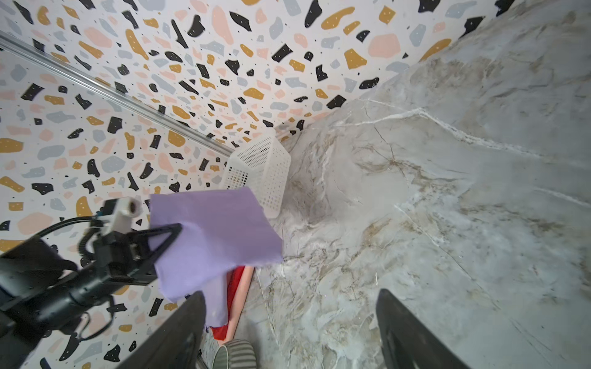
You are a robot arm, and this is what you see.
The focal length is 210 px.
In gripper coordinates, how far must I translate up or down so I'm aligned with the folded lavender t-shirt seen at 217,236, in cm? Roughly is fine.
13 centimetres down.
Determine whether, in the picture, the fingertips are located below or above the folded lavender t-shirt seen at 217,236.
Below.
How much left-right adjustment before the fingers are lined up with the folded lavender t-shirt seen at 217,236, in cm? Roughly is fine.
11 centimetres to the left.
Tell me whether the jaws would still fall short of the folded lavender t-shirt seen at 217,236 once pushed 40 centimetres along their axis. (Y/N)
N.
